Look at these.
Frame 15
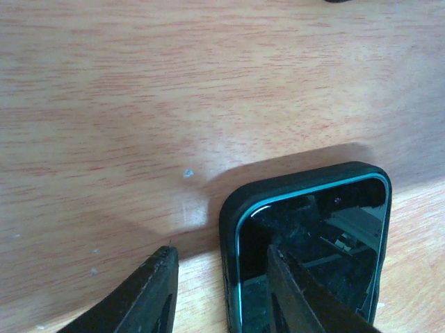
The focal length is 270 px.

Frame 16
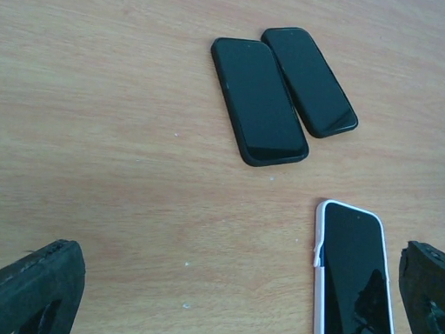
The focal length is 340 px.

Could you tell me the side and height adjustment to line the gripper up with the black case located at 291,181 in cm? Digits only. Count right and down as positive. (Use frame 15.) +2.6, -2.3
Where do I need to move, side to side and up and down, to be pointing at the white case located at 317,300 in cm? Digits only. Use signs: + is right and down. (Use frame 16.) +6.2, +17.1
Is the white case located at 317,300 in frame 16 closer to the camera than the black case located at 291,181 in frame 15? No
